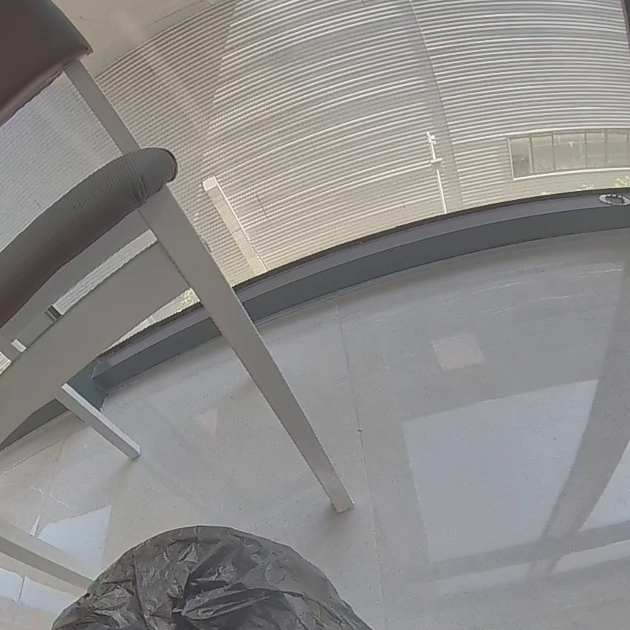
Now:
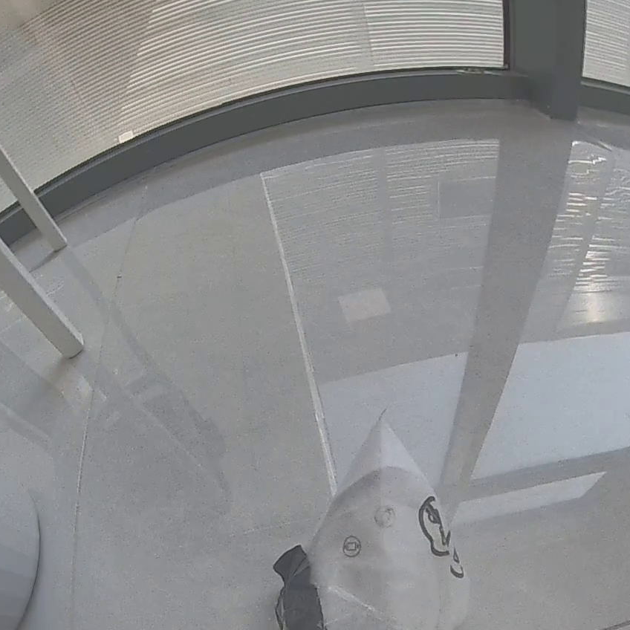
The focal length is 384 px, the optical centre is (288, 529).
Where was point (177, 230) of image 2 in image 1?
[403, 384]
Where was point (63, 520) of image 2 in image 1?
out of view
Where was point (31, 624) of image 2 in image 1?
out of view
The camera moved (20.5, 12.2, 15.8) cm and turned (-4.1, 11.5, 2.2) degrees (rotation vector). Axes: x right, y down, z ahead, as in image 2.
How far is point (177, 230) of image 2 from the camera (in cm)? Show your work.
Match in image 1: (403, 384)
Lens distortion: too large to triangulate
Estimated depth ≈ 42.4 cm
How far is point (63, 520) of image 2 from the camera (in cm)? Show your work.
Match in image 1: out of view, so can't triangulate
Estimated depth ≈ 29.2 cm
